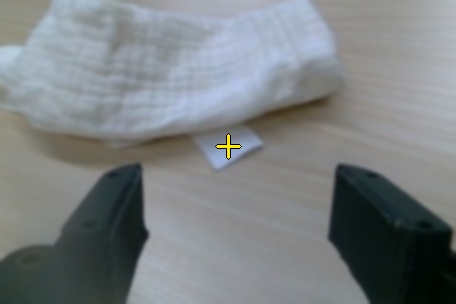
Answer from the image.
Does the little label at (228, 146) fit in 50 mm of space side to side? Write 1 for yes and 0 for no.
1

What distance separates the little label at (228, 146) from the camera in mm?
192 mm

